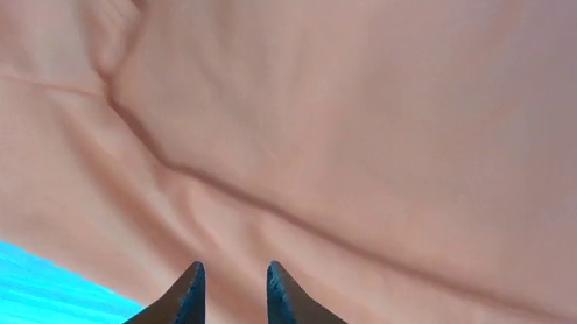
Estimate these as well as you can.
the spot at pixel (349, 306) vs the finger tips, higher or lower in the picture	Lower.
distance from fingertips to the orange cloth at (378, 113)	5.6 in.
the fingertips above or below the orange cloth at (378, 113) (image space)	Below.
